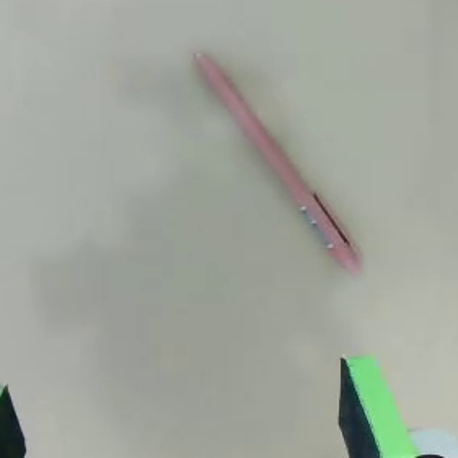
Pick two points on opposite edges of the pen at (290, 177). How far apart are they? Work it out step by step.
Physical size ≈ 14.0 cm
Endpoints: (201, 55), (357, 269)
Size in pixels = √((357 − 201)² + (269 − 55)²) = 265 px
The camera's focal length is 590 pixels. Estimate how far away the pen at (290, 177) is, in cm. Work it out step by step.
Distance = focal length × physical size ÷ size in pixels = 590 × 14.0 ÷ 265 = 31.2 cm
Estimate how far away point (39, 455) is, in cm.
33.7
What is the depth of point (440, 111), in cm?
29.4
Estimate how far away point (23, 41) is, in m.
0.311
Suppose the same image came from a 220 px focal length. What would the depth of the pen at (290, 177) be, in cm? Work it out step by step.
Distance = focal length × physical size ÷ size in pixels = 220 × 14.0 ÷ 265 = 11.6 cm
